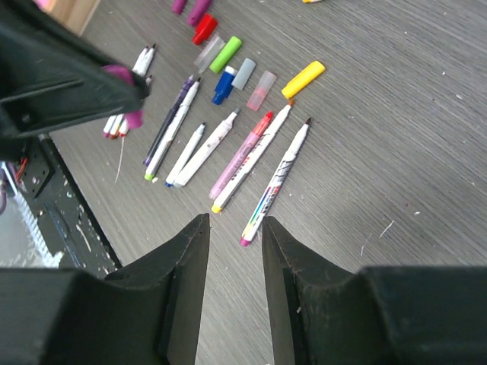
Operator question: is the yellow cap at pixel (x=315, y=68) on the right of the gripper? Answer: yes
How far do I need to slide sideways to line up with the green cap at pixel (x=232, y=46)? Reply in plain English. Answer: I'd say 0.5 cm left.
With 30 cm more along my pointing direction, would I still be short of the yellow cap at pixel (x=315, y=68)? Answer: no
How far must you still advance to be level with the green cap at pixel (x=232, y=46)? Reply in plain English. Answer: 22.5 cm in the pointing direction.
